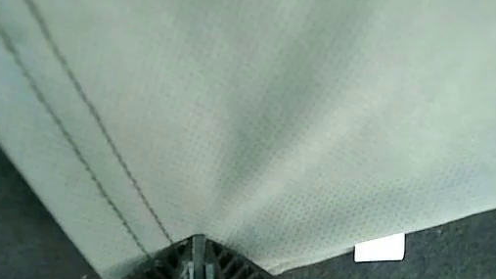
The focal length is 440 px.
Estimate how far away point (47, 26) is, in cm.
12.4
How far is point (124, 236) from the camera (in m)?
0.149
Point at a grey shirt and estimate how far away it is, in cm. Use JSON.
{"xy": [273, 107], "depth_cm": 14.3}
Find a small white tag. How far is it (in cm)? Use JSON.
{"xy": [380, 248], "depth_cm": 16.1}
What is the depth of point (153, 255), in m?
0.152
